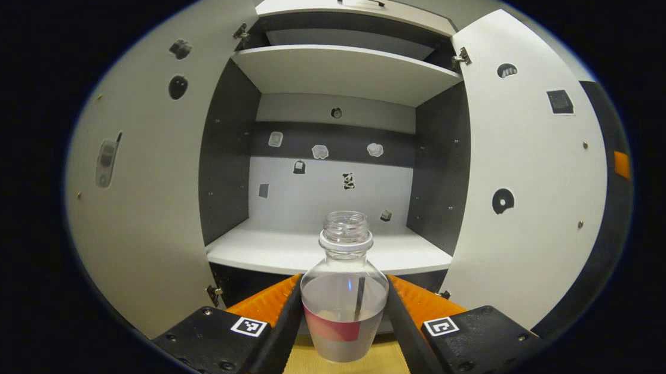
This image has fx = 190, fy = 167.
The cabinet at <334, 71> — depth? Answer in millimeters. Answer in JSON.
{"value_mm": 365}
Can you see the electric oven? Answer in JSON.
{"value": false}
What's the 3D distance the spot at pixel <266, 241> to the spot at pixel <397, 247>? Answer in millimeters. Answer in JSON.
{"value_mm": 283}
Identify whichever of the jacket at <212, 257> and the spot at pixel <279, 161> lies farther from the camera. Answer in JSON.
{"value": null}
Compared with the spot at pixel <282, 97>, is the bottle closer to the camera? Answer in JSON.
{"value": true}
